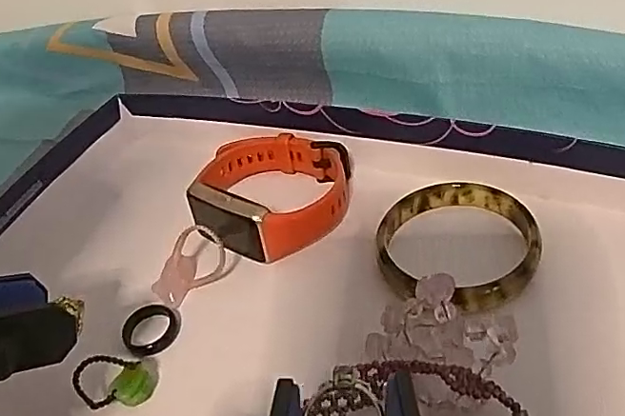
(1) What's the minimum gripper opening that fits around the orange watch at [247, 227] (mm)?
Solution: 65 millimetres
